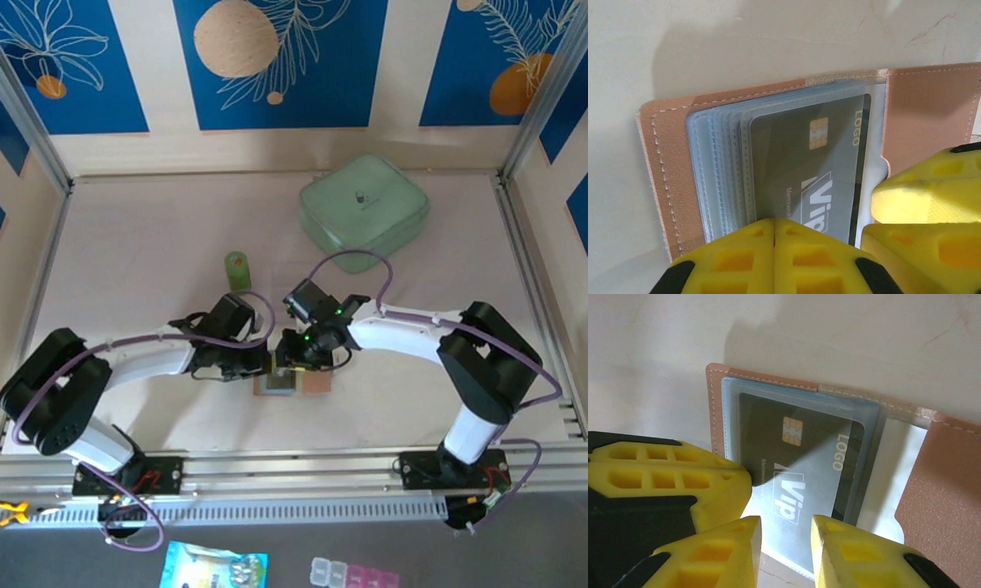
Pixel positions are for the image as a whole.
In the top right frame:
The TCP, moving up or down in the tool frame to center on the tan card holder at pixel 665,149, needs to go 35 mm up.
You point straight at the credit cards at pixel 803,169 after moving 10 mm right and 21 mm up.
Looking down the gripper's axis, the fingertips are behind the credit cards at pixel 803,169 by 10 mm.
